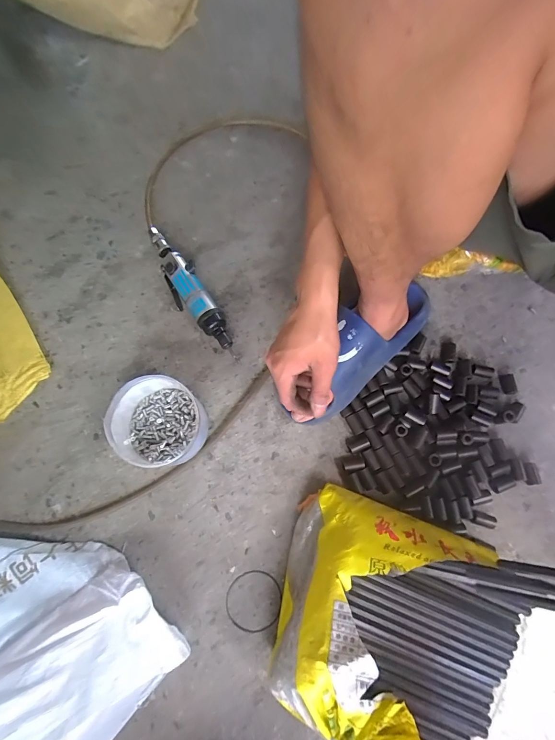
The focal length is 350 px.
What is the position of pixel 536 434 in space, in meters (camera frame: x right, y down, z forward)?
(0.390, 0.097, 0.521)

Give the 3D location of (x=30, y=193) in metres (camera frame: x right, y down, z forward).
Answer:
(-0.441, -0.316, 0.625)

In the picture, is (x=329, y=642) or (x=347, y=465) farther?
(x=347, y=465)

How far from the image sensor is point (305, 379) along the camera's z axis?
17.14 inches

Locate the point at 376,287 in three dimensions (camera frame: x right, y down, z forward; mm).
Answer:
(106, -87, 370)

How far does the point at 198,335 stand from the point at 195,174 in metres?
0.314

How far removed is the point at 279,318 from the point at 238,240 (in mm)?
159

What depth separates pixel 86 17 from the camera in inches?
26.58

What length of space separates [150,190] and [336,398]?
0.501 metres

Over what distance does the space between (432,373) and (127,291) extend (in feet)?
1.661

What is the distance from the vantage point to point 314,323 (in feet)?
1.218

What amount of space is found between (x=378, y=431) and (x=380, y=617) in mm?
228

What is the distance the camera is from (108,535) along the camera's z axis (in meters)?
0.474

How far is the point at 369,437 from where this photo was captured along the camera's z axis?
49.9cm

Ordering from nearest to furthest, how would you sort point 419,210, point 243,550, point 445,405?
point 419,210 → point 243,550 → point 445,405

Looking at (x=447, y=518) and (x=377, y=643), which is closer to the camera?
(x=377, y=643)

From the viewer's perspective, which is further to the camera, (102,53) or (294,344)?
(102,53)

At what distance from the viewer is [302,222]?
615 millimetres

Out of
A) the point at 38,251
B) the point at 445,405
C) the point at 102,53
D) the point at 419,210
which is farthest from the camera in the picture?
the point at 102,53

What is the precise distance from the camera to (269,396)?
0.528 metres

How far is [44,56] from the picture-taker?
724mm

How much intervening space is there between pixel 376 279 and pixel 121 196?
519 millimetres

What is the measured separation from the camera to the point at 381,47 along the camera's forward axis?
0.400 feet
